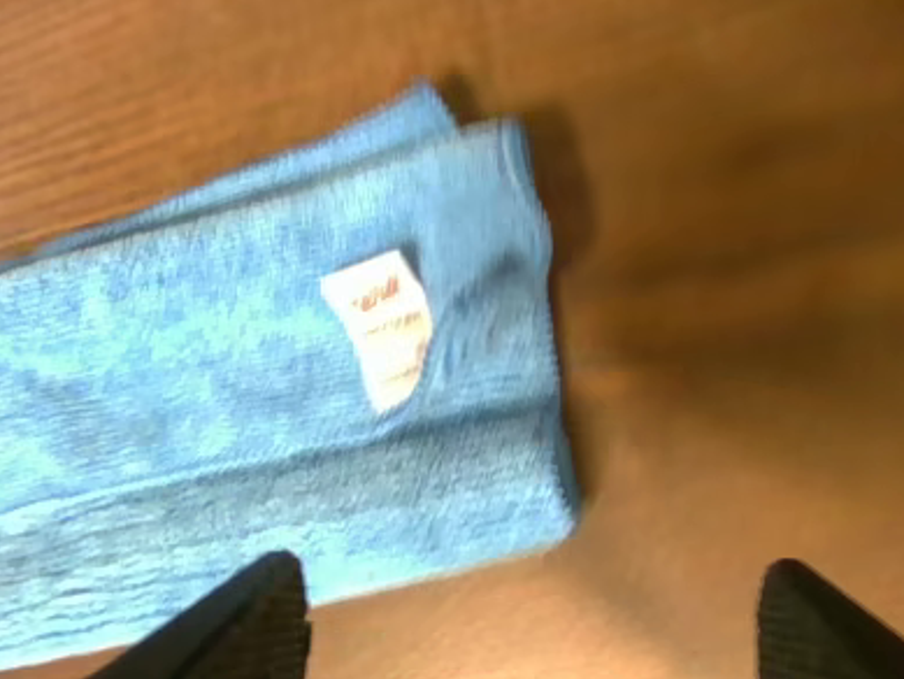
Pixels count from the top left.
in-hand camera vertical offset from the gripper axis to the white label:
0.6 cm up
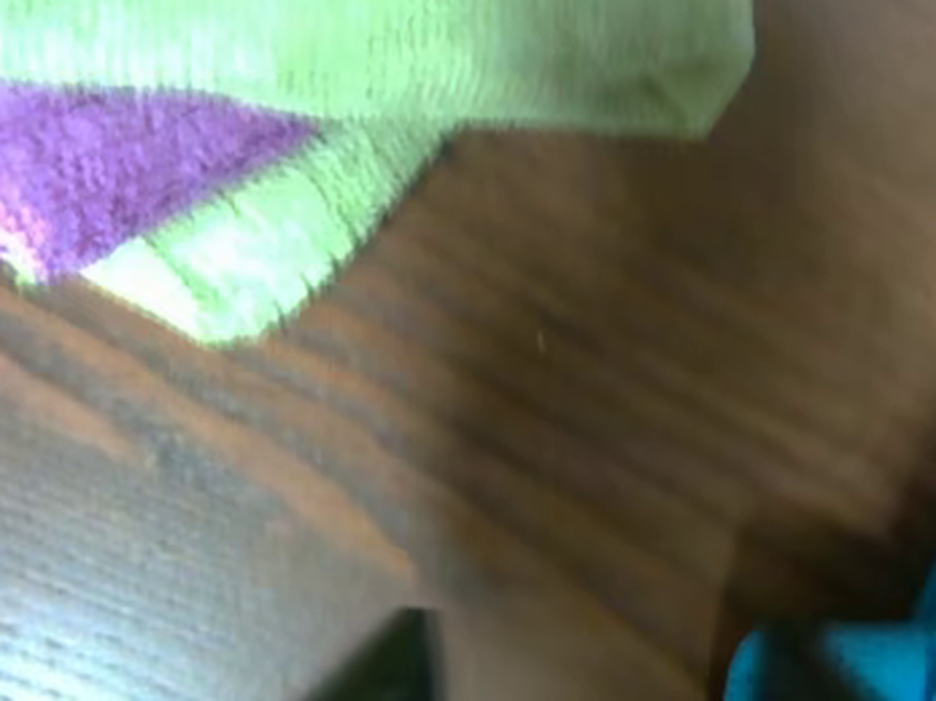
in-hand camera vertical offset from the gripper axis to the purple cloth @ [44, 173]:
3.6 cm up
